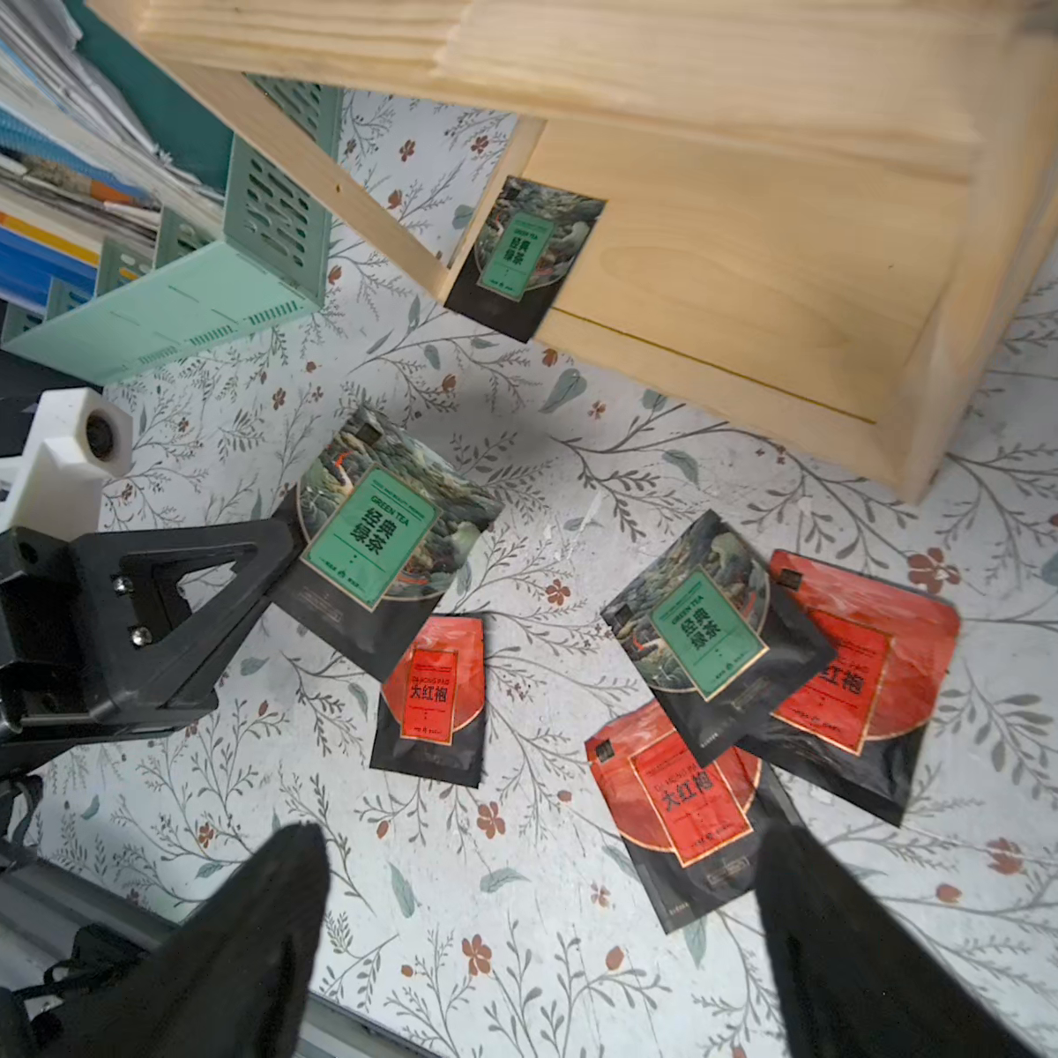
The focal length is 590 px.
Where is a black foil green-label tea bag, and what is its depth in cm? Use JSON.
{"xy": [723, 644], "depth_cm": 28.5}
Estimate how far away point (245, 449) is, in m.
0.501
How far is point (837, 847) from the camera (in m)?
0.254
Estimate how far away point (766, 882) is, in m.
0.092
